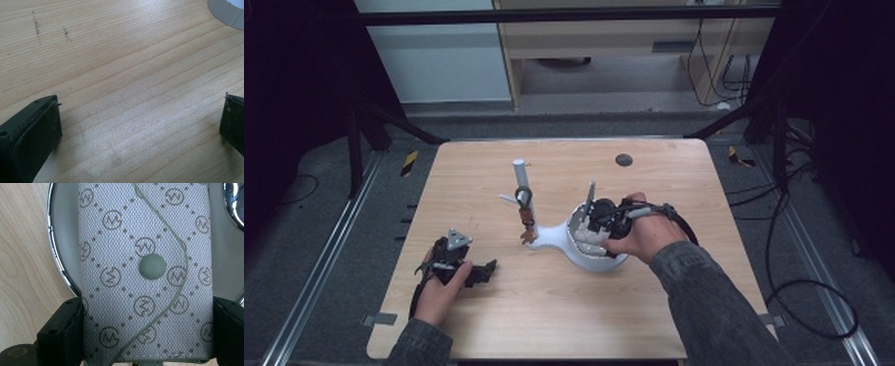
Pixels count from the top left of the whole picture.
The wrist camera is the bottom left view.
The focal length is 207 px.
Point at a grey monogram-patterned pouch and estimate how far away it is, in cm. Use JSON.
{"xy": [145, 273], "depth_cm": 7.6}
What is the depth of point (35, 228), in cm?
17.5
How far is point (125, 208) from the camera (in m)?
0.08
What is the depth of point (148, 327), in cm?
7.6
